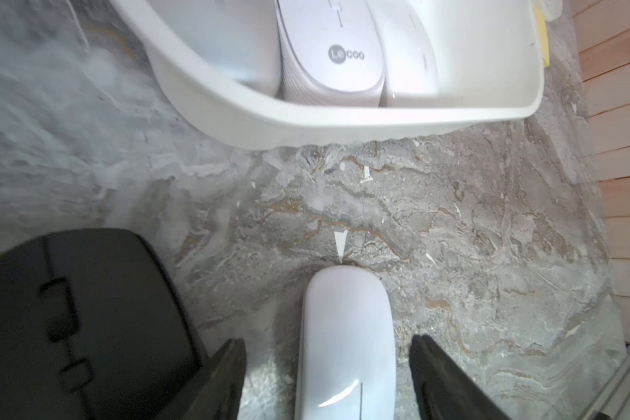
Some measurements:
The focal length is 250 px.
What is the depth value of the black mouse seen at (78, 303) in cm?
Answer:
The black mouse seen at (78, 303) sits 7.6cm from the camera.
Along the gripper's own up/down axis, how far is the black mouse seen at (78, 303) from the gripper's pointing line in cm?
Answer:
On the wrist cam picture, the black mouse seen at (78, 303) is away from where the fingers aim, vertically, by 2.9cm up.
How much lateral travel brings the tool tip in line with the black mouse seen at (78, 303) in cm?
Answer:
The arm's lateral step to align the jaws with the black mouse seen at (78, 303) is 7.7cm left.
